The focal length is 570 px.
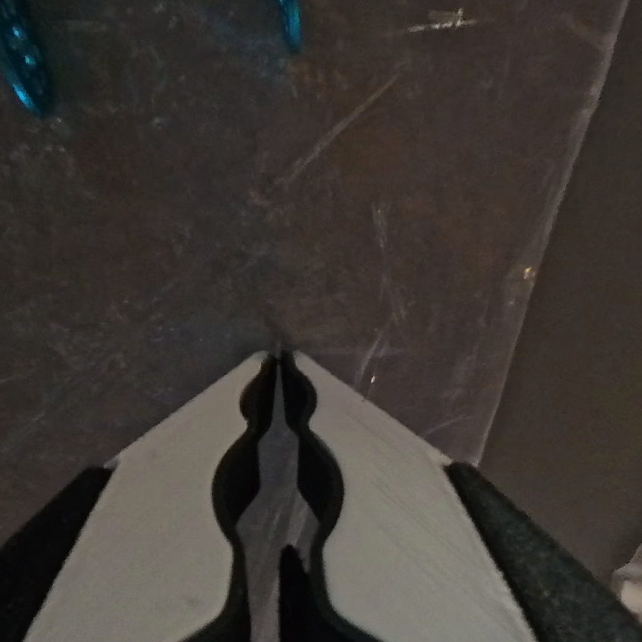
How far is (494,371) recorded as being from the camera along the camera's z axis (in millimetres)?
166

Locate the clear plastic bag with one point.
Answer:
[415, 176]

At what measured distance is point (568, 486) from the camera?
179 mm

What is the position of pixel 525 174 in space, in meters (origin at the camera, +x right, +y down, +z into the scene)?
(0.050, -0.034, 0.154)

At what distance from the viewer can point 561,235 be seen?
15.9cm

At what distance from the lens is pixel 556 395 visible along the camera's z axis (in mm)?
170

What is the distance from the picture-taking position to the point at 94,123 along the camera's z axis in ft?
0.457

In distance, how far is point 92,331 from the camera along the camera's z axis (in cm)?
15.1

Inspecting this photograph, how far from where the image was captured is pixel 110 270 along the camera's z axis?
0.147 metres

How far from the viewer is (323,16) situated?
14.0 cm
